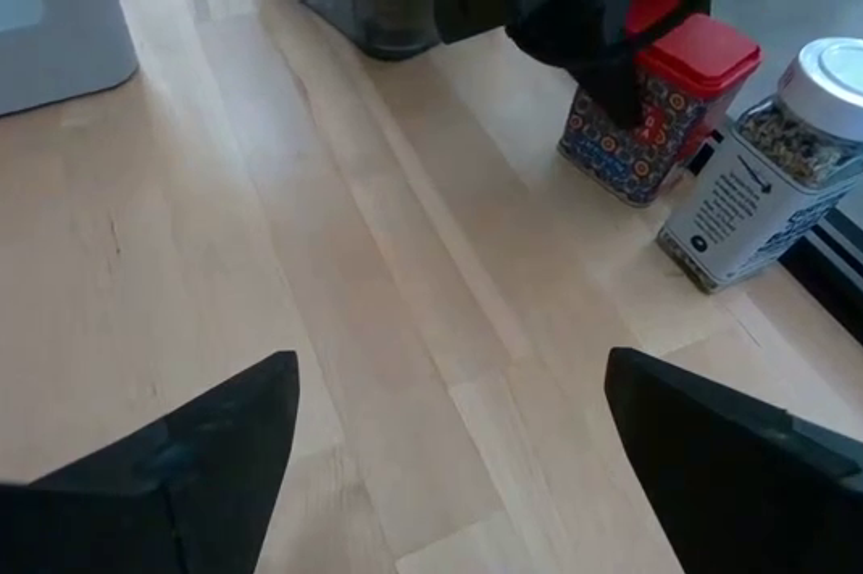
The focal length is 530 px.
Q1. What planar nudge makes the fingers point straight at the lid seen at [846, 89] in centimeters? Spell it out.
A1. Right by fifteen centimetres, up by six centimetres.

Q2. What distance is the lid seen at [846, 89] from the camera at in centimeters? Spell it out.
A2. Eighteen centimetres.

